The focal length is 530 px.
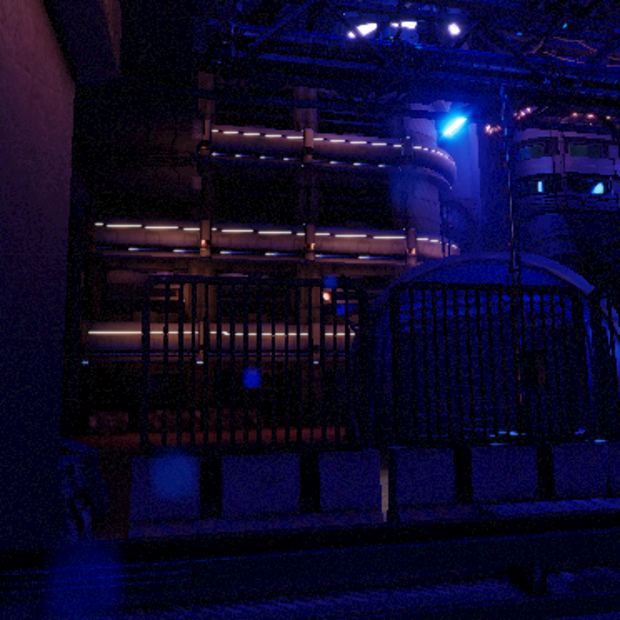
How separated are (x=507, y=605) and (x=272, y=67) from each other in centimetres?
1709

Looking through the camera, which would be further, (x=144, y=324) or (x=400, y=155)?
(x=400, y=155)

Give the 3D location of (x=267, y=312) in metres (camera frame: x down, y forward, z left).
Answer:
(0.15, 25.37, 2.05)

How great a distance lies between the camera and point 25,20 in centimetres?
378

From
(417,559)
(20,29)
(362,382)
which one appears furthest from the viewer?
(362,382)

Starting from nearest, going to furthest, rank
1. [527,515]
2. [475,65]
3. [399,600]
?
[527,515] → [399,600] → [475,65]

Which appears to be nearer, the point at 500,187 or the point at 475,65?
the point at 475,65

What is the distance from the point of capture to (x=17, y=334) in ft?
11.9

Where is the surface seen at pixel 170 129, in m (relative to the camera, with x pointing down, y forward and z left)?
(-5.86, 17.39, 4.54)

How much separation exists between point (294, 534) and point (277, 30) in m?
16.1

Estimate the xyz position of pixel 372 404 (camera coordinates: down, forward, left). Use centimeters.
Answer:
(236, 1325, -154)

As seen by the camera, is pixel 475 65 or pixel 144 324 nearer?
pixel 144 324

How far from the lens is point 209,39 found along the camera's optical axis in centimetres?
1430

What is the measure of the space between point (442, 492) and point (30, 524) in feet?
12.9

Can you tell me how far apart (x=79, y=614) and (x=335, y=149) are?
957 inches

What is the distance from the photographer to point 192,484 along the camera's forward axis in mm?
5128

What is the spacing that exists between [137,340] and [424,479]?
19.1m

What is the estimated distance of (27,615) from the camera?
3866 mm

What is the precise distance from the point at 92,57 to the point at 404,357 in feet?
32.6

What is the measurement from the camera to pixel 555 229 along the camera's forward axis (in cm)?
3441

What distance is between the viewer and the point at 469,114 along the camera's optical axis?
832 cm

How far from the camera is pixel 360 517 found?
17.7 ft

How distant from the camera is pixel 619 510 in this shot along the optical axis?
1410 millimetres
